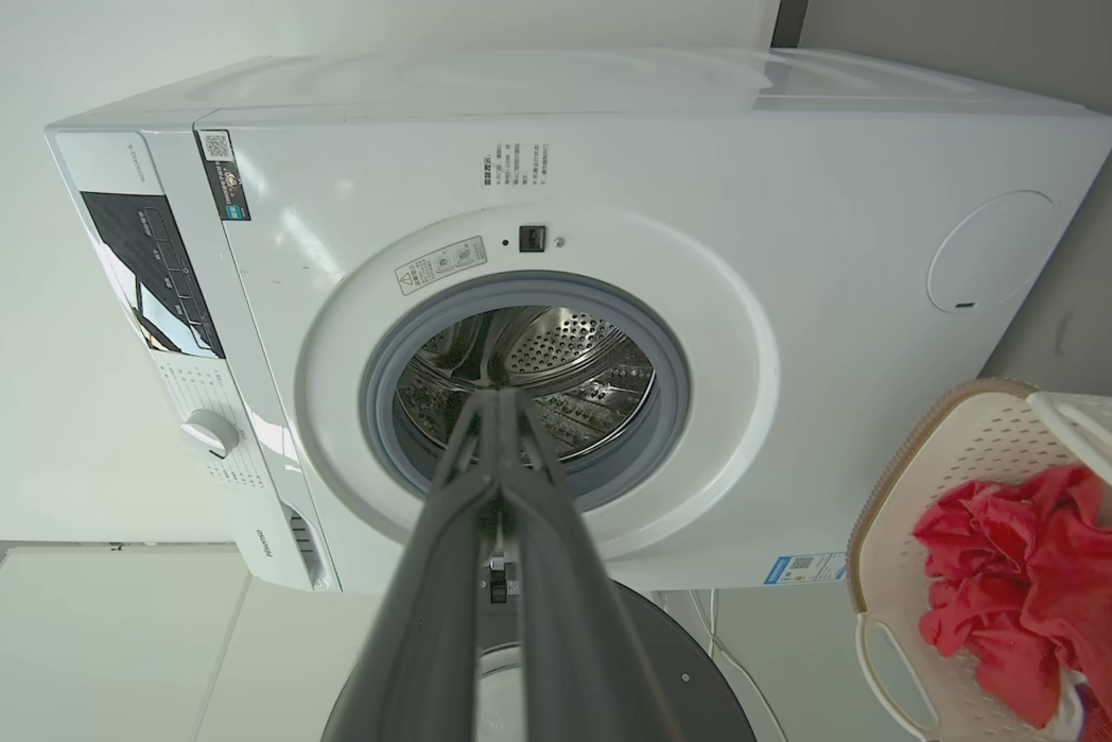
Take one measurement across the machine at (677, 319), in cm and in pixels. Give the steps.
Real span ≈ 80.9 cm
Opposite edges: (131, 321), (1010, 318)
Span in the image = √((1010 - 131)² + (321 - 318)²) = 879 px
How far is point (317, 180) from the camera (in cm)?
38.9
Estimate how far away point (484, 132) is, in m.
0.37
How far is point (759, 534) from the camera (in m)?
0.65
